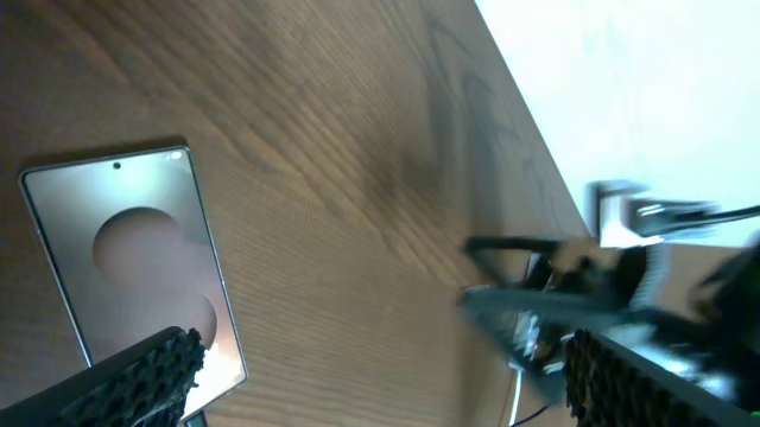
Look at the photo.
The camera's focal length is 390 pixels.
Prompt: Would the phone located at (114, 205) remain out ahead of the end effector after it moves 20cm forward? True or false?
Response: False.

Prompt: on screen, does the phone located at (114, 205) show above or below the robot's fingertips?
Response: Above.

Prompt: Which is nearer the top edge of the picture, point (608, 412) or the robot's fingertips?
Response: The robot's fingertips.

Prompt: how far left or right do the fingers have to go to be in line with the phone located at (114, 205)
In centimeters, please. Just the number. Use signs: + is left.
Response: 13.9

